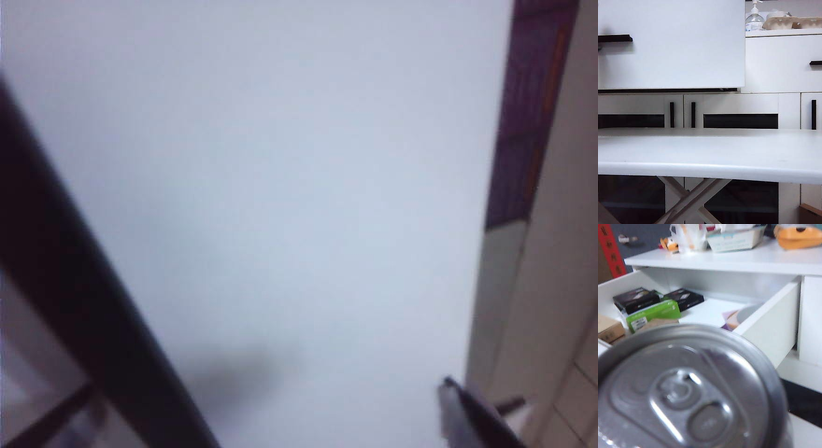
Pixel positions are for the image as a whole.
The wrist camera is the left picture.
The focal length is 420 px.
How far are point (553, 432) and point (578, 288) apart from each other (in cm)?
123.5

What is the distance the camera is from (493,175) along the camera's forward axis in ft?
5.008

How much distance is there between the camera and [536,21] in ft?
3.995

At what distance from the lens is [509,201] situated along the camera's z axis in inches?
63.94

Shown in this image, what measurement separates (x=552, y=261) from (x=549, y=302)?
0.282m

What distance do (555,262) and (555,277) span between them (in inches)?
3.84

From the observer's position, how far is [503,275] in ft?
6.157

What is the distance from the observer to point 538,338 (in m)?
2.178

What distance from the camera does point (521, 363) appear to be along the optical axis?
2.275 meters

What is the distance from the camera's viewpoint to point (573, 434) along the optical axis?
2496 mm

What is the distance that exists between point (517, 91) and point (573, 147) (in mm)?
355

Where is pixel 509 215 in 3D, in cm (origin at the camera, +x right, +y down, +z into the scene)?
(79.2, -3.9, 166.5)

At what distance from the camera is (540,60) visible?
4.271 ft

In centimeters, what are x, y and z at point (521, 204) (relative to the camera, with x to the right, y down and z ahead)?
(82.8, -7.9, 165.1)
